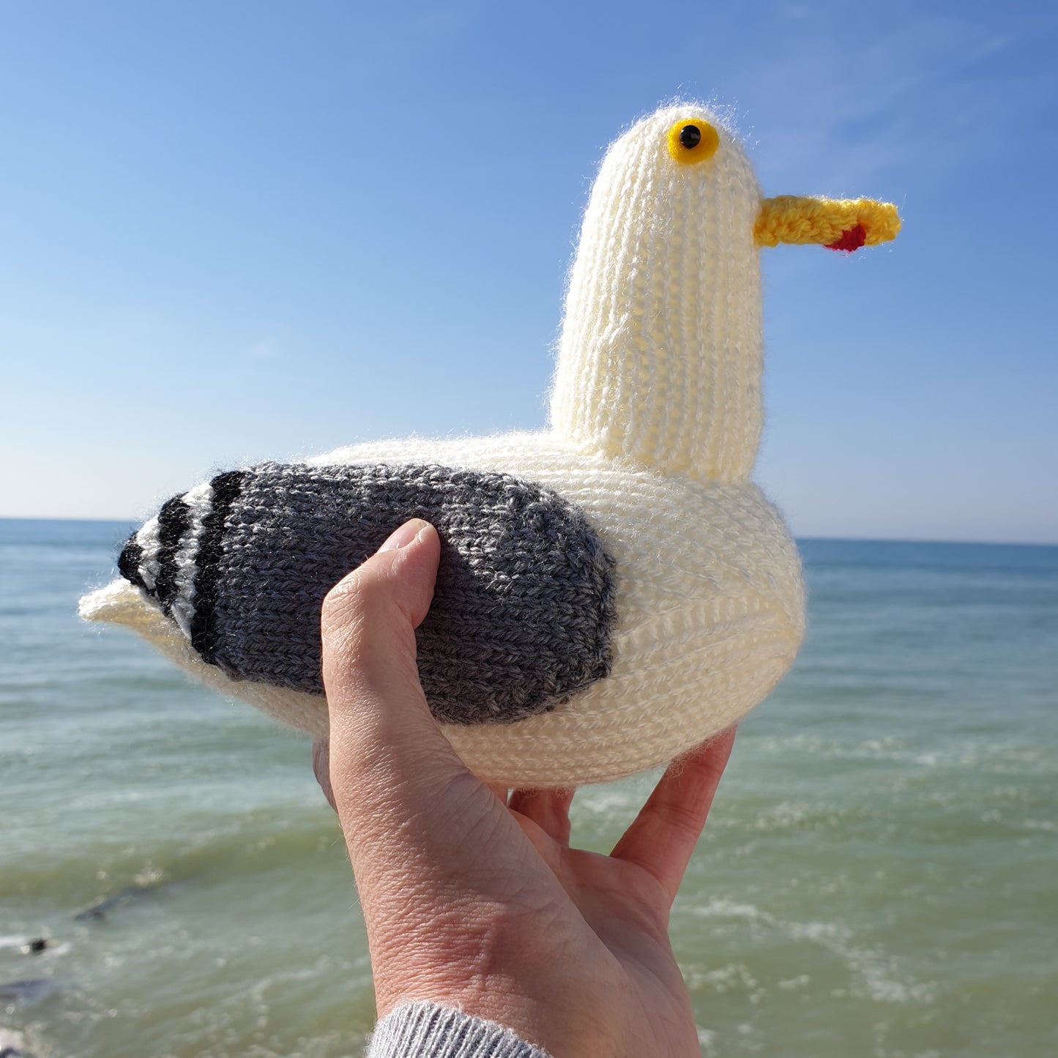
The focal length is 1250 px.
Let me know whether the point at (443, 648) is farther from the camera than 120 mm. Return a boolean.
True
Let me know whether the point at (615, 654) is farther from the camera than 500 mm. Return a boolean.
False
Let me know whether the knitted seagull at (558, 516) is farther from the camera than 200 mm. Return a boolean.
True
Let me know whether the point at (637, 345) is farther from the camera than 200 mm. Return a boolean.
True
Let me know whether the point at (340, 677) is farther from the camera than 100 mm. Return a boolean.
True
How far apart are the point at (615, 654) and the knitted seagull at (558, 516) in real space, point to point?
Close to 0.034 m.
